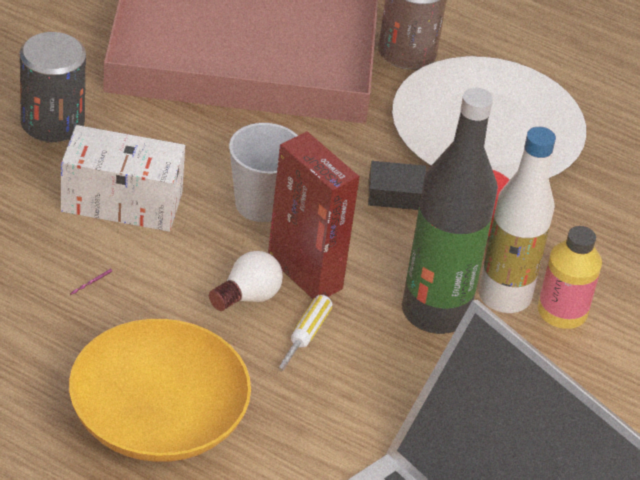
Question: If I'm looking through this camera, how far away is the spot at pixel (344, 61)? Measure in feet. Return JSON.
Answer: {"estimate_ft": 8.0}

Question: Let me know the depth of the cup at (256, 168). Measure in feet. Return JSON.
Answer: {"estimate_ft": 7.4}

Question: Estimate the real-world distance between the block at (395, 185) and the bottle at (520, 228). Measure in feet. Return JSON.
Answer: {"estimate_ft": 0.7}

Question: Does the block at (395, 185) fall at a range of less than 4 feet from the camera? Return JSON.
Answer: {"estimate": false}

